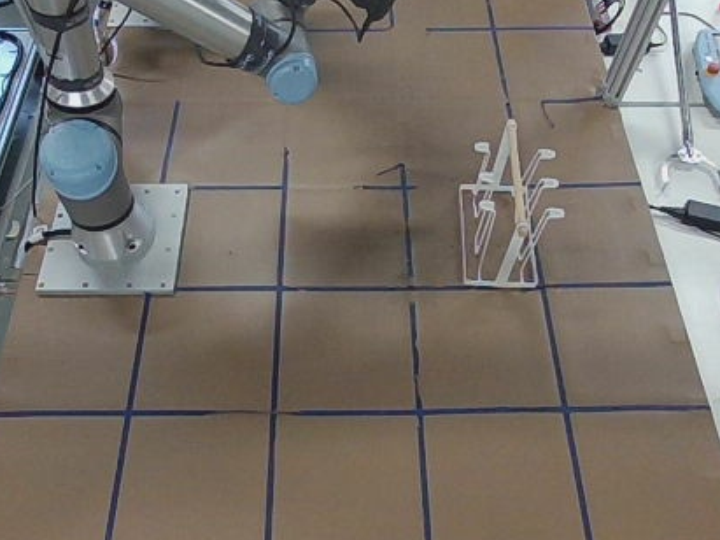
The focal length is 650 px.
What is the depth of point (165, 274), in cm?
118.4
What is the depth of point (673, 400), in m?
1.062
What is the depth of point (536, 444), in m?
1.031
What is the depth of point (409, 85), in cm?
144.5
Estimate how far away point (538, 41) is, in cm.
151.1
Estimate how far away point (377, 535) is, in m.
0.963
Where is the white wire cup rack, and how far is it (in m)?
(500, 230), 1.229 m
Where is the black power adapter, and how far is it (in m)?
(701, 213), 1.330 m
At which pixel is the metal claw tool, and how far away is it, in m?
(687, 155), 1.408 m
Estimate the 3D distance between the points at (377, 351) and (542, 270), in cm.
34.8
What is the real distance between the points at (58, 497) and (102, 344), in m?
0.265
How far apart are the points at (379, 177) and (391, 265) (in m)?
0.216
